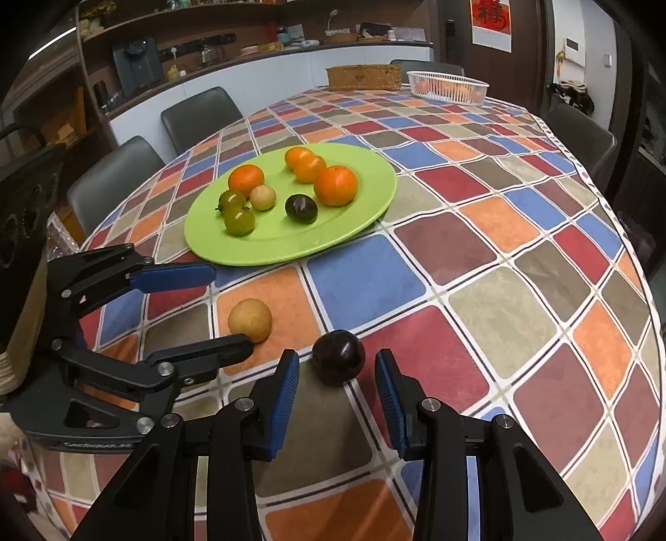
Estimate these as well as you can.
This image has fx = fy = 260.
Prompt: Estimate the extra distance from the camera to the surface at column 207, row 300 compared with the dark plum at column 338, row 357. Report lengths in cm.
Response: 5.9

Prompt: Distance, the dark plum at column 338, row 357 to the surface at column 236, row 319, in cm?
Response: 6.5

Prompt: Distance, the surface at column 179, row 227 to the surface at column 497, row 187, in cm?
Response: 37.6

Prompt: Tell me how far into the scene the surface at column 180, row 342 sits, measured from the camera. Report lengths in cm.
Response: 16.1

Prompt: Let me know the depth of the surface at column 179, row 227. Report lengths in cm.
Response: 25.9

Prompt: From the camera's point of view, is the surface at column 497, row 187 or the surface at column 409, row 381 farther away?
Response: surface at column 497, row 187

Prompt: What distance is the surface at column 354, row 461 from the camera at, in cm?
Response: 10.7

